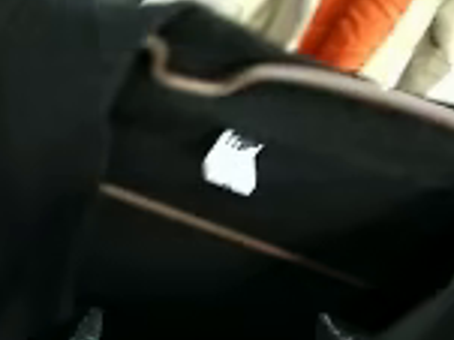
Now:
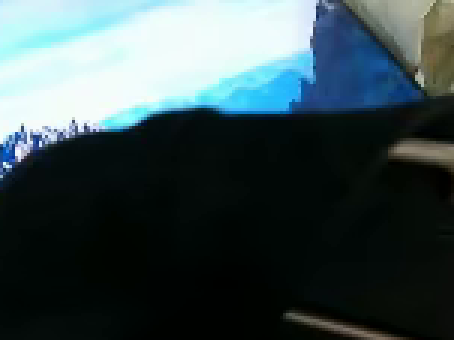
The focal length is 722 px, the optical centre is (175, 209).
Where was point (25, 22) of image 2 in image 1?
out of view
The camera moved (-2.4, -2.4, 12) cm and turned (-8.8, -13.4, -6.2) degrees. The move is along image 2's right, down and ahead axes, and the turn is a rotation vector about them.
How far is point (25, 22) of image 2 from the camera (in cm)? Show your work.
In image 1: out of view, so can't triangulate
Depth by eye ≈ 79.4 cm
